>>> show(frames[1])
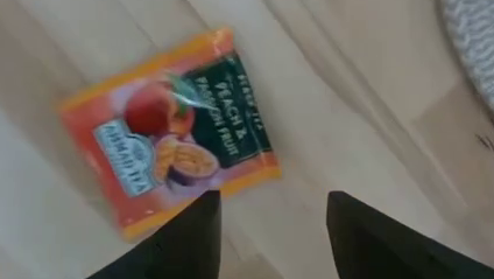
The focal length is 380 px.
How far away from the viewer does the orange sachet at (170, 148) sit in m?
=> 0.158 metres.
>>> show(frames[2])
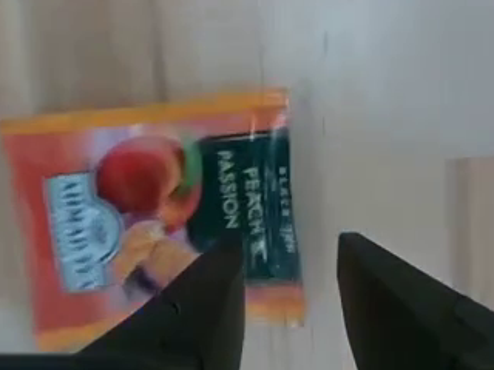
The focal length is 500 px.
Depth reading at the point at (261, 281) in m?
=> 0.142 metres.
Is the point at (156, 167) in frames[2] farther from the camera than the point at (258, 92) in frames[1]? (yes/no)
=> No.
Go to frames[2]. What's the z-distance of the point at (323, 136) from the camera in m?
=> 0.137 metres.
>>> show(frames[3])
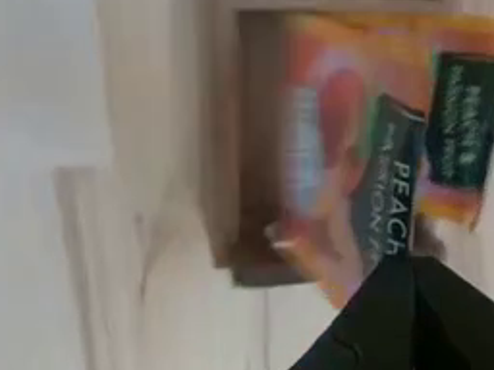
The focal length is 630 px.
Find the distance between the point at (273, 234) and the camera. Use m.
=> 0.199 metres.
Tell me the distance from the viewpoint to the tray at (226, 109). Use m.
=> 0.189 metres.
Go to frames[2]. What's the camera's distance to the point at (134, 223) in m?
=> 0.137 metres.
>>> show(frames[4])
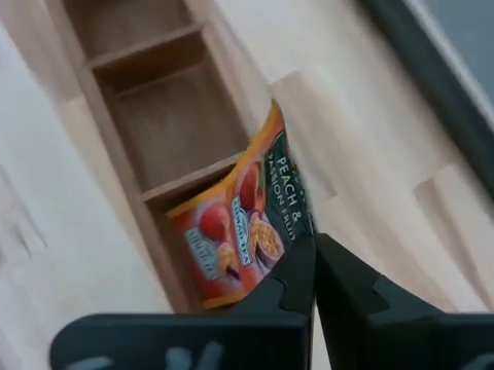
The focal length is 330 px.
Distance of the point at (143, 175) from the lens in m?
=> 0.214 metres.
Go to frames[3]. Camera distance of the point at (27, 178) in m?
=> 0.235 metres.
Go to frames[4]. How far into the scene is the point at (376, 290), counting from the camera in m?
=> 0.064 metres.
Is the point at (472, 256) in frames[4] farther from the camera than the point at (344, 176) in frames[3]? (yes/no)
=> Yes.
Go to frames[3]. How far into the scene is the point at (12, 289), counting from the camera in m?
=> 0.247 metres.
